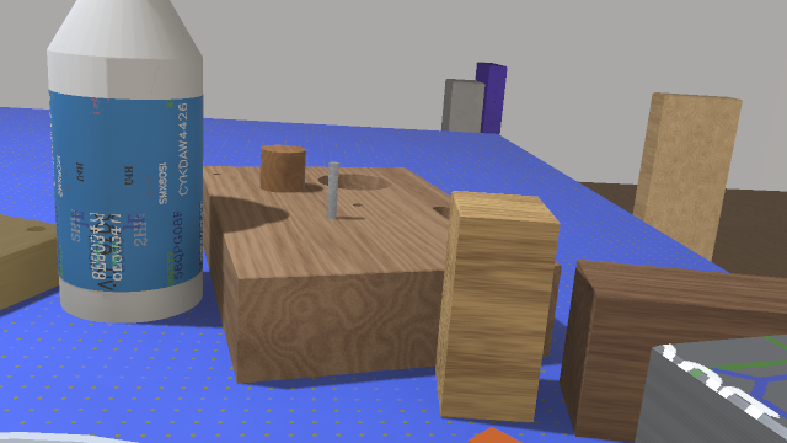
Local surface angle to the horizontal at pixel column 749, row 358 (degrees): 0
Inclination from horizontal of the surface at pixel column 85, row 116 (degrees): 90
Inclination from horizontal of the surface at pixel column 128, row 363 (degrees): 0
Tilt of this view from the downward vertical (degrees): 75
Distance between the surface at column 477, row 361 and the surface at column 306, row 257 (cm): 8
